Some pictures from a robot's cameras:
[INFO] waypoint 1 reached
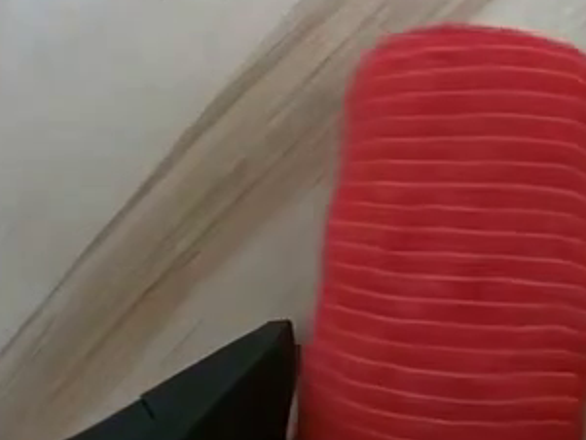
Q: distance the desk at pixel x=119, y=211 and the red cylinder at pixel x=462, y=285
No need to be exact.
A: approx. 6 cm
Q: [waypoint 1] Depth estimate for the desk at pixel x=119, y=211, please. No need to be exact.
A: approx. 11 cm
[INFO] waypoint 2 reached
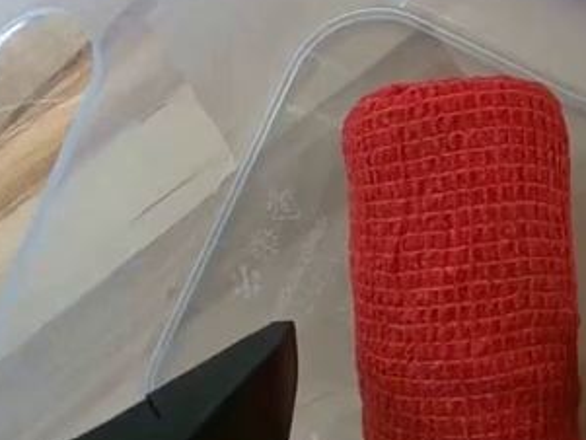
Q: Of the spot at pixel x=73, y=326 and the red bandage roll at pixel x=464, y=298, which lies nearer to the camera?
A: the red bandage roll at pixel x=464, y=298
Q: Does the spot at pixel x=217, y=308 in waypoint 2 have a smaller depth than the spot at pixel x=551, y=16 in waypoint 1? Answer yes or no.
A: no
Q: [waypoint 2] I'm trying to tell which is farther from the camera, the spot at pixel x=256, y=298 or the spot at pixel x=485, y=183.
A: the spot at pixel x=256, y=298
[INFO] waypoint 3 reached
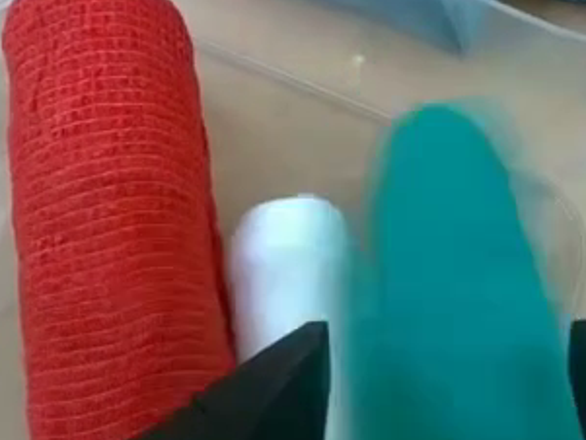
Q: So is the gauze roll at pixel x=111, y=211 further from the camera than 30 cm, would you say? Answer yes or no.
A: no
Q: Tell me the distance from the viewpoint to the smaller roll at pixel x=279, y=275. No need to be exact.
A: approx. 13 cm
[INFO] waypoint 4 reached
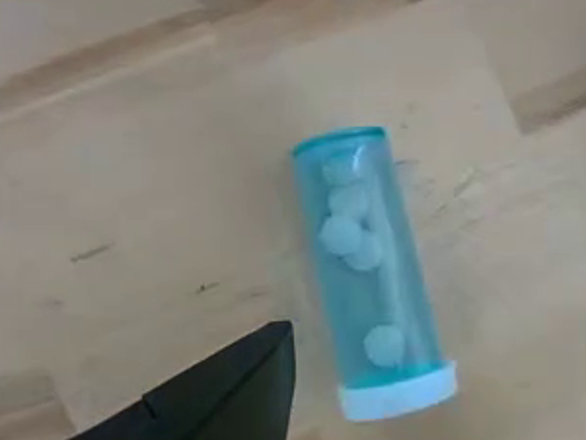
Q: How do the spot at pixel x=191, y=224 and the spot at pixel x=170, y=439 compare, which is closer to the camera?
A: the spot at pixel x=170, y=439
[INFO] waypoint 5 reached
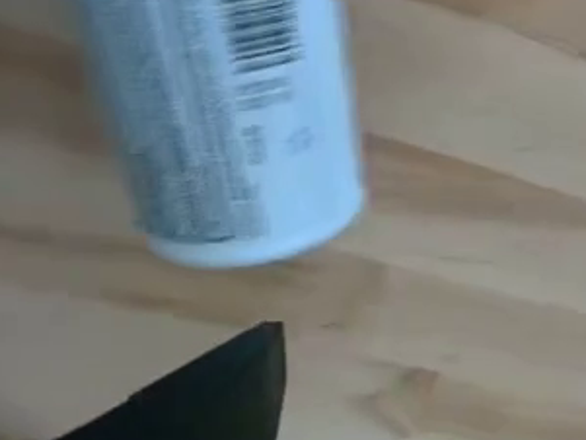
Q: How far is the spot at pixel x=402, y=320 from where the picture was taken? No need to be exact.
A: approx. 23 cm
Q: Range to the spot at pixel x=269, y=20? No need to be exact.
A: approx. 13 cm
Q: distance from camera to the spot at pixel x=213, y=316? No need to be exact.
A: approx. 23 cm
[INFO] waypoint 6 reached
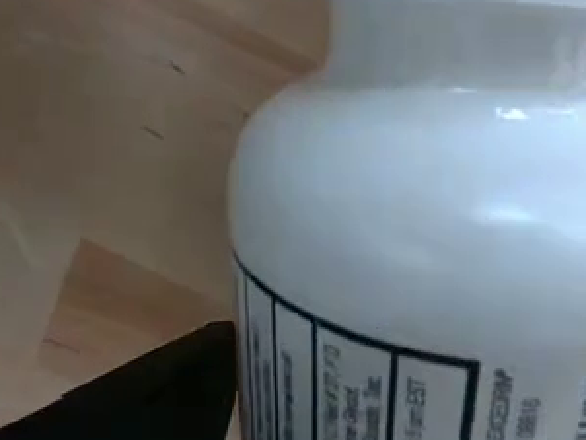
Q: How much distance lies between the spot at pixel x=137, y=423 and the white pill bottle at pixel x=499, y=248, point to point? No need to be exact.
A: approx. 5 cm
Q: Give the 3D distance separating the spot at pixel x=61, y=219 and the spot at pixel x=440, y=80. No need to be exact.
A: approx. 8 cm
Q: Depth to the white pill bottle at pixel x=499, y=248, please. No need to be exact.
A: approx. 5 cm
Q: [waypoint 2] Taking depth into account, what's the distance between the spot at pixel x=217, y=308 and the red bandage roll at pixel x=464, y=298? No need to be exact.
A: approx. 8 cm
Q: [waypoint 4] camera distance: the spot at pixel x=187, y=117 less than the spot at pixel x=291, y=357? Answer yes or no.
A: no
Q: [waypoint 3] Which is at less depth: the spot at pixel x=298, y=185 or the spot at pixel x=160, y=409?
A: the spot at pixel x=160, y=409
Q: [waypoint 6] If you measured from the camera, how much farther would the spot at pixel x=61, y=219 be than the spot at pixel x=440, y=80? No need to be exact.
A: approx. 6 cm
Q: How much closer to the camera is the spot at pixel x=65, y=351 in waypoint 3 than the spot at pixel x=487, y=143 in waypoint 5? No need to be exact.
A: 8 cm
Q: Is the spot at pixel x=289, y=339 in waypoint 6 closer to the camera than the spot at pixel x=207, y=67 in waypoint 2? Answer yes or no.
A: yes
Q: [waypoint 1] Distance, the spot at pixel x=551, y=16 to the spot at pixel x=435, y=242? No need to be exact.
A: approx. 5 cm
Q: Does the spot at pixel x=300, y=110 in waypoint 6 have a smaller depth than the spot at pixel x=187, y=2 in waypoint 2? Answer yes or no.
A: yes
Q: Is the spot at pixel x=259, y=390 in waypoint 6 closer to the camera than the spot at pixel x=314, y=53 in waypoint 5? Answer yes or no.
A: yes
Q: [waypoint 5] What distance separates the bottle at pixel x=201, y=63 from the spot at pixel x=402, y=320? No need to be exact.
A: approx. 13 cm
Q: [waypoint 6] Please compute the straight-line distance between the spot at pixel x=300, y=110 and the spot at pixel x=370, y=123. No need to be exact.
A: approx. 1 cm
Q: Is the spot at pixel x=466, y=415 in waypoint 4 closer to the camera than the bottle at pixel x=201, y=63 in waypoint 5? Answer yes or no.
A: no
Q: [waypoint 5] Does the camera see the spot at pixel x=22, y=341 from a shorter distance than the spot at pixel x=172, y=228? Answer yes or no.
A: no
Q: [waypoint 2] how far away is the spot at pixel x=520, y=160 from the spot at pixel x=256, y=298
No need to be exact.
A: approx. 8 cm
